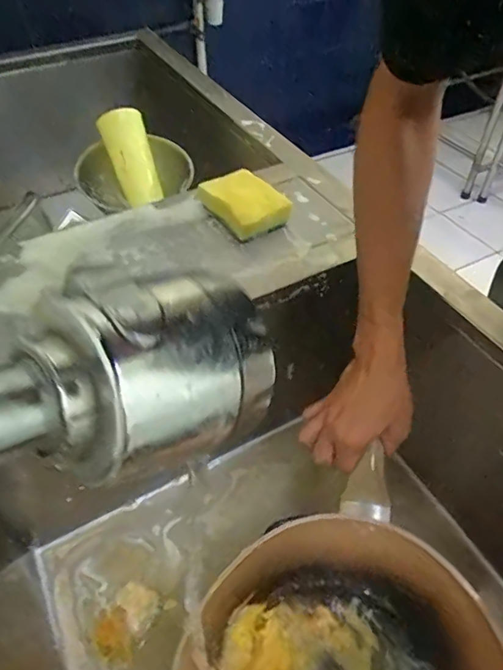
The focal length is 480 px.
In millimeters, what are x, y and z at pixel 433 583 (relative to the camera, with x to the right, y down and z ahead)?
(194, 266, 512)

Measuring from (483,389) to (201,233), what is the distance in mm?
479

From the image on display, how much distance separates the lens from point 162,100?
1.034 m

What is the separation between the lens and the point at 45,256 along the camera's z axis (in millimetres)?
548

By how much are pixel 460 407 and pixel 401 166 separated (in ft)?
1.362

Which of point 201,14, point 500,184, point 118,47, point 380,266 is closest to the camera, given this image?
point 380,266

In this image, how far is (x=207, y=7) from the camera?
5.847 feet

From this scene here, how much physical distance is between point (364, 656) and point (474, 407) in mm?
384

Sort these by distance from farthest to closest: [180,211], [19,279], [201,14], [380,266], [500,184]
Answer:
[500,184] → [201,14] → [180,211] → [19,279] → [380,266]

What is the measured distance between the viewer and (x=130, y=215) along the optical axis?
1.981 ft

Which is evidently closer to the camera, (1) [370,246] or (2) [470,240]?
(1) [370,246]

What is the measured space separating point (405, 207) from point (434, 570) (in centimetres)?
38.4

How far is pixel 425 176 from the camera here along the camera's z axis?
46.4 centimetres

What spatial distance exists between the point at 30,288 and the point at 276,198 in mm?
297

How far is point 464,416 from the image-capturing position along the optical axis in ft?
2.368

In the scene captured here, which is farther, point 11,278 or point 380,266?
point 11,278

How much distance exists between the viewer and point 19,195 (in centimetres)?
110.1

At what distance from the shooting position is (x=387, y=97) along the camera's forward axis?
0.453 metres

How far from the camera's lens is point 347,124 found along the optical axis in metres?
2.374

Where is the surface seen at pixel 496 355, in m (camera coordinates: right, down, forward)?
(0.248, 0.021, 0.486)

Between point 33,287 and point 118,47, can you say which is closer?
point 33,287

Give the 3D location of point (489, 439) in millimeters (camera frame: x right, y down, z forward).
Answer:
(349, 153, 703)

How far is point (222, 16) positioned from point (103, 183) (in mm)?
1302
